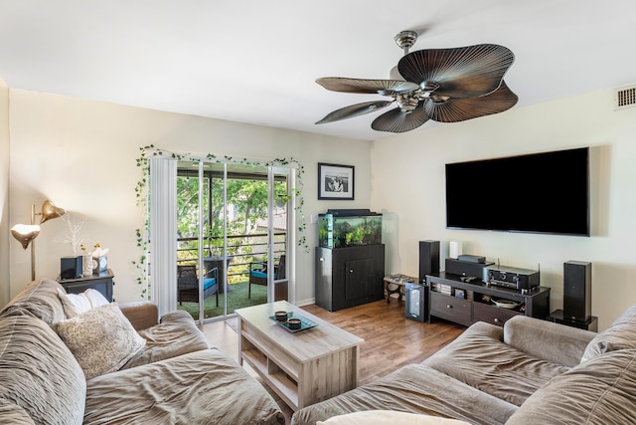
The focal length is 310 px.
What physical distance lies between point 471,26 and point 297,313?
7.89 ft

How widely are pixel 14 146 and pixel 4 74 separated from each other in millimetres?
689

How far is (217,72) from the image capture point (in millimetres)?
2492

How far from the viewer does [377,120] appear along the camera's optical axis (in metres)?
2.29

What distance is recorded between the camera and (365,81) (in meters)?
1.49

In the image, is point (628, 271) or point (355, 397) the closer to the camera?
point (355, 397)

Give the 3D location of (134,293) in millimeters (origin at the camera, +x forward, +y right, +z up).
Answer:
(3445, -2038, -895)

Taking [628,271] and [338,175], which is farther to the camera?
[338,175]

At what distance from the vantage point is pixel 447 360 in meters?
1.97

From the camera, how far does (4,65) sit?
2.35 m

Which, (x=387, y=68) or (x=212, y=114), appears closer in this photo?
(x=387, y=68)

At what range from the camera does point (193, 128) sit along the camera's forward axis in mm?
3717

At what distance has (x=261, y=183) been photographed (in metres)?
4.27

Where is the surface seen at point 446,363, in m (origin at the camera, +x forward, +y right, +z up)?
(1.94, 0.81, -0.94)

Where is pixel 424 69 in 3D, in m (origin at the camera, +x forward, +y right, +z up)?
(1.43, 0.49, 0.66)

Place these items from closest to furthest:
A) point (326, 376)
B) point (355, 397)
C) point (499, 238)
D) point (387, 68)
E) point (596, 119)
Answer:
1. point (355, 397)
2. point (326, 376)
3. point (387, 68)
4. point (596, 119)
5. point (499, 238)

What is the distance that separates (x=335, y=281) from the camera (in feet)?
14.0

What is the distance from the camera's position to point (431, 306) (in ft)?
12.3

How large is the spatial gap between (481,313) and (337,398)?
2.39 metres

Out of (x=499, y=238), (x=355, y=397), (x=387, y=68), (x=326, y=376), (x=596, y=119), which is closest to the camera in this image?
(x=355, y=397)

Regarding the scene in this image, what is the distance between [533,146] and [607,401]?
3115mm

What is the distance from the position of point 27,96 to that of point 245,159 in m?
2.16

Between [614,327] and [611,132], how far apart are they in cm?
219
